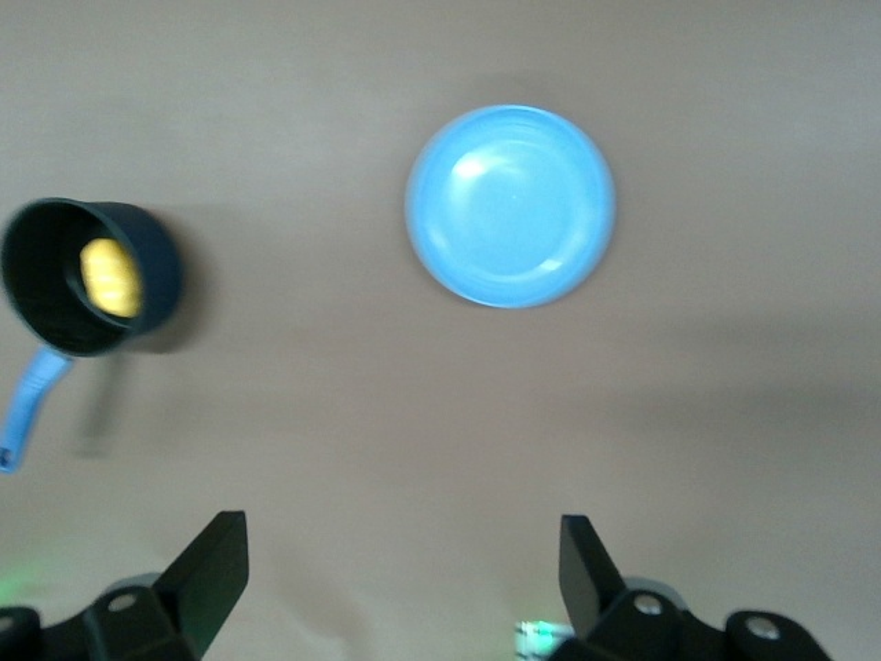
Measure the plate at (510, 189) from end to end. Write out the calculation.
True span ~ 20.5 cm
Edges: (408, 197), (612, 215)
Apparent span = sqrt((612 - 408)**2 + (215 - 197)**2) = 205 px
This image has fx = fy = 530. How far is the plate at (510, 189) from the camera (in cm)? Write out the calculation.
Depth = focal length * true span / apparent span = 530 * 20.5 / 205 = 53.0 cm
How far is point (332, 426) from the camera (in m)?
0.653
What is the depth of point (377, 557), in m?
0.690
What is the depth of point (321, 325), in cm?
62.2
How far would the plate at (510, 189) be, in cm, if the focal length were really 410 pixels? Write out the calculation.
Depth = focal length * true span / apparent span = 410 * 20.5 / 205 = 41.0 cm
